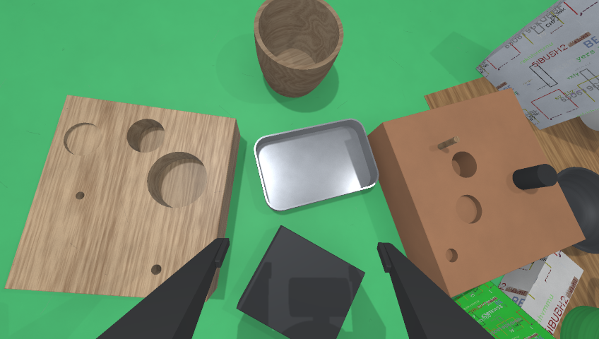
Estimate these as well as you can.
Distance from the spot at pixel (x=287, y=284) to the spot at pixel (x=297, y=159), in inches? 5.4
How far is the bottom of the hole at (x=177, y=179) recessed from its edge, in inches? 1.0
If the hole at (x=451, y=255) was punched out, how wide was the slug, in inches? 0.5
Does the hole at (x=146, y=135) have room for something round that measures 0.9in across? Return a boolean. true
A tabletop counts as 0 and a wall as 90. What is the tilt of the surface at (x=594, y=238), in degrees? 49
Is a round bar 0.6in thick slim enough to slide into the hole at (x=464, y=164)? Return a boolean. true
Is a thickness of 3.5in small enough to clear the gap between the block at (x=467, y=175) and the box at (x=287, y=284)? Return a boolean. false
